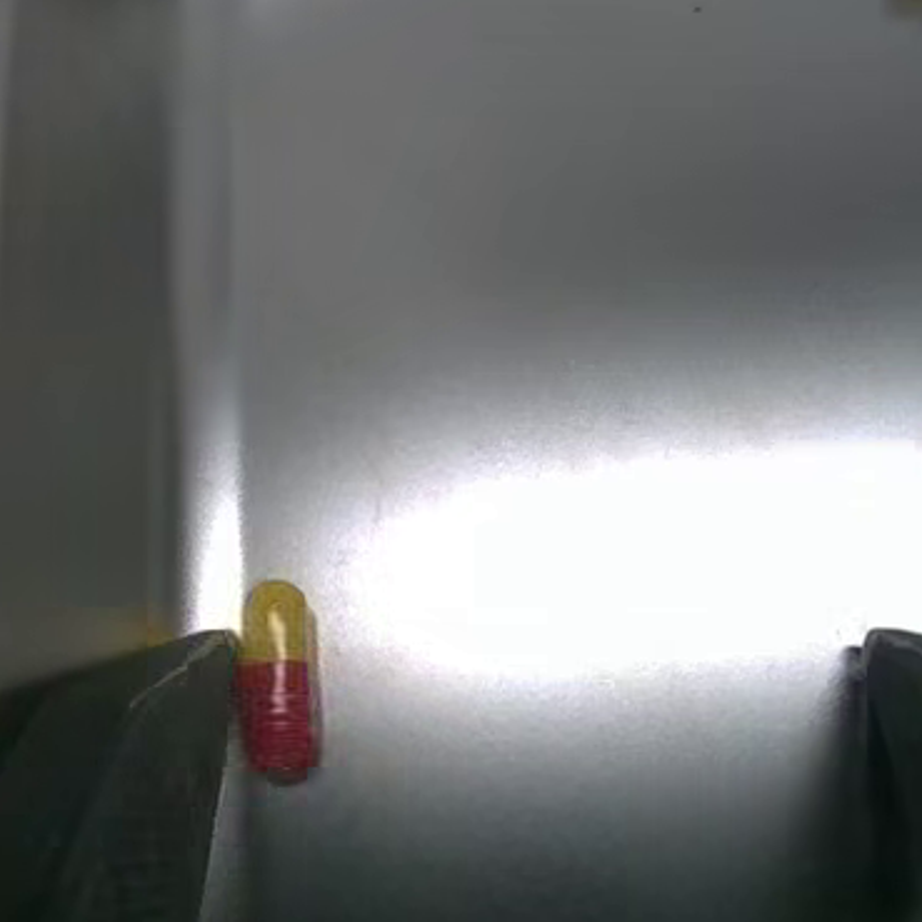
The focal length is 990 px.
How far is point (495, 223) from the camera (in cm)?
11.7
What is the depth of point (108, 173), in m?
0.107
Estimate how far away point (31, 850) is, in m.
0.060
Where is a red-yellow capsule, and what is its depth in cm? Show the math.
Position in the image: (278, 678)
Edge pixels: (278, 580), (278, 780)
Size in pixels = 780 − 580 = 200 px
True size ≈ 2.1 cm
Depth = focal length × true size ÷ size in pixels = 990 × 2.1 ÷ 200 = 10.4 cm
